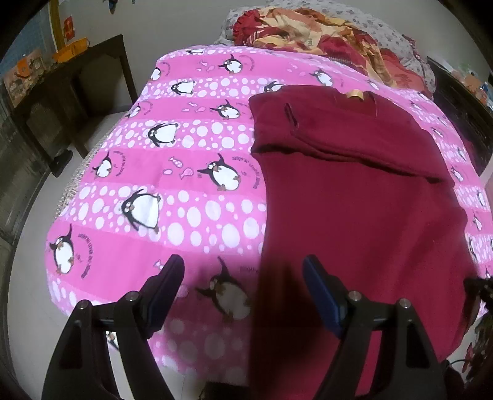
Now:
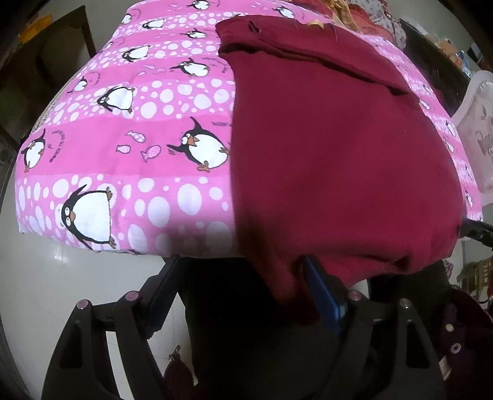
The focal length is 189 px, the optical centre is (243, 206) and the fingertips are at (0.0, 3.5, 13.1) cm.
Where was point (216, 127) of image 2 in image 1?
[243, 273]
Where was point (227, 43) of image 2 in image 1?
[261, 144]
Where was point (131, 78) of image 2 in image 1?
[157, 176]
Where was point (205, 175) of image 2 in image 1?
[229, 325]
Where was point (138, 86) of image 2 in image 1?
[164, 192]
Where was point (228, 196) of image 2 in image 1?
[247, 349]
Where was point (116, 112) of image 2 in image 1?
[142, 231]
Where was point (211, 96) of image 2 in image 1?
[241, 227]
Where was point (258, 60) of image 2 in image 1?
[294, 166]
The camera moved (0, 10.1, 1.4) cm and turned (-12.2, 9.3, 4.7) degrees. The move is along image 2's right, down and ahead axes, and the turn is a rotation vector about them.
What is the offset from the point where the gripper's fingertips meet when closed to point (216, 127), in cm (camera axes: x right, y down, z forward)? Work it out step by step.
Same point in image 1: (243, 273)
Lens distortion: too large to triangulate
Depth by eye ≈ 16.5 cm
Right of the camera ≈ -2.6 cm
Down from the camera ≈ -7.3 cm
Offset = (right, down, depth) − fingertips = (-2.6, -7.3, 16.5) − (0.0, 3.5, 13.1) = (-2.6, -10.8, 3.4) cm
Would the fingertips close on that exact spot? no
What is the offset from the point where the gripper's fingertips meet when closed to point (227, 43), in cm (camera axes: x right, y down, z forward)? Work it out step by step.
Same point in image 1: (261, 144)
Lens distortion: too large to triangulate
Depth by eye ≈ 19.1 cm
Right of the camera ≈ -2.3 cm
Down from the camera ≈ -22.7 cm
Offset = (right, down, depth) − fingertips = (-2.3, -22.7, 19.1) − (0.0, 3.5, 13.1) = (-2.3, -26.2, 6.0) cm
Would the fingertips close on that exact spot? no
